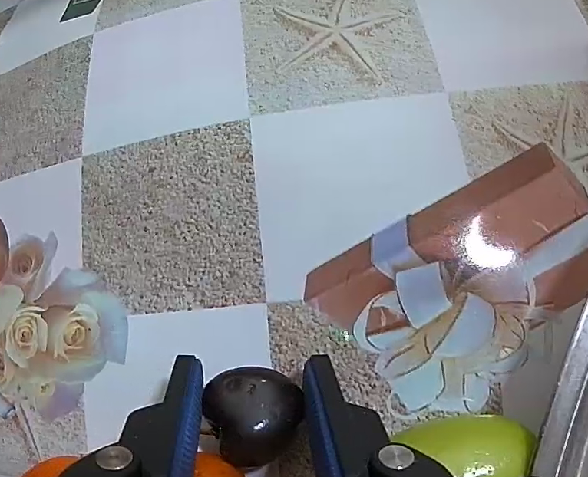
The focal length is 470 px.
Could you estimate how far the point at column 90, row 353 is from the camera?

approximately 14.6 centimeters

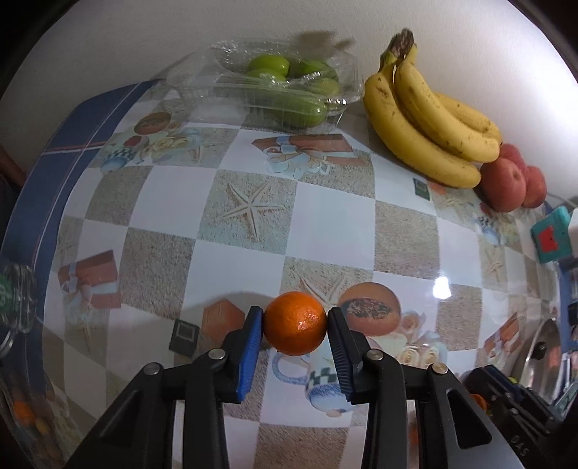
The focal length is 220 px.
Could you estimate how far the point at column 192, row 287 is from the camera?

approximately 14.4 centimeters

